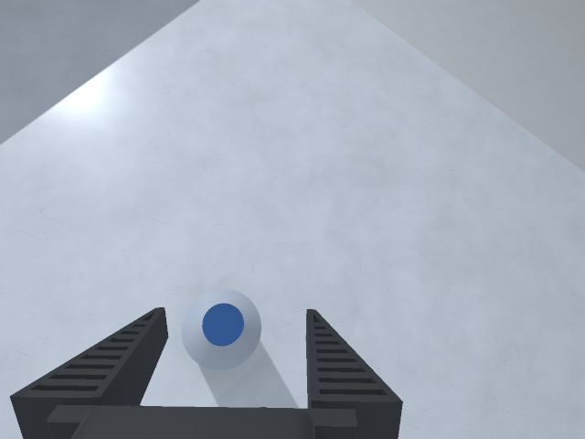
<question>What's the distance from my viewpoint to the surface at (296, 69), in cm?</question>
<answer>53.8</answer>
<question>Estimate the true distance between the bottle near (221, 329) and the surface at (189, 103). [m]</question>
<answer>0.319</answer>
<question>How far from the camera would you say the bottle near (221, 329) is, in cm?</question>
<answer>27.7</answer>
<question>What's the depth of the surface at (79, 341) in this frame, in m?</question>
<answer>0.374</answer>
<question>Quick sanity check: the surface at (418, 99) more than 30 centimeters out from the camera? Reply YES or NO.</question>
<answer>YES</answer>
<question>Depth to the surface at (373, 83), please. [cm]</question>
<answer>55.6</answer>
